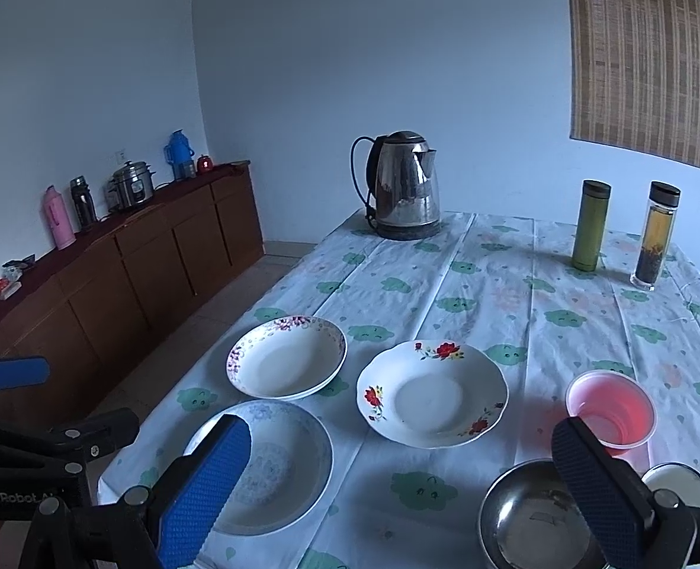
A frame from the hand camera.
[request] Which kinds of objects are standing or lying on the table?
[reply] The table holds an electric kettle, two tall bottles, and several plates, bowls and cups.
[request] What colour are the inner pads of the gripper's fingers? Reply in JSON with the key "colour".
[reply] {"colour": "blue"}
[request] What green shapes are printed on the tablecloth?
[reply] The tablecloth is printed with green cloud-like shapes.
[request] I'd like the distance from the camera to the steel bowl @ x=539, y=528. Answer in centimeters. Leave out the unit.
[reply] 23.6
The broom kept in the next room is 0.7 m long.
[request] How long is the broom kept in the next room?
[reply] The broom in the next room is 0.7 m long.
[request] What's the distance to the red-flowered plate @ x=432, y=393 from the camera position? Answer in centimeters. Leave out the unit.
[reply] 42.8
